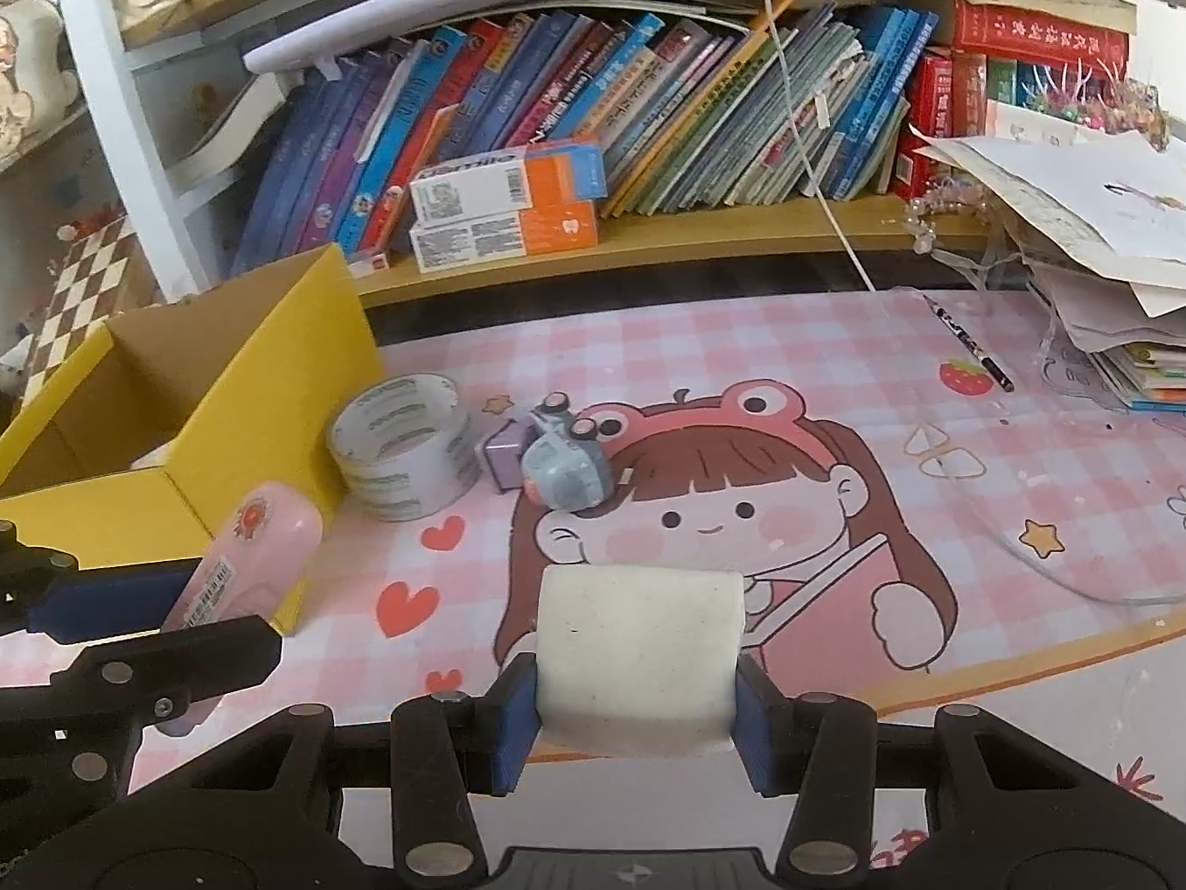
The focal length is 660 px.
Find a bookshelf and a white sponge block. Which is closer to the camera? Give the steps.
Bookshelf: pixel (652, 133), depth ≈ 45.9 cm
White sponge block: pixel (639, 658), depth ≈ 13.8 cm
Comparison: 13.8 < 45.9
Closer to the camera: white sponge block
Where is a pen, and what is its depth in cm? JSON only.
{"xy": [972, 343], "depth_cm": 39.9}
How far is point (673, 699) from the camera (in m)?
0.132
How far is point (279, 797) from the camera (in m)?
0.061
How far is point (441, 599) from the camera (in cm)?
30.4
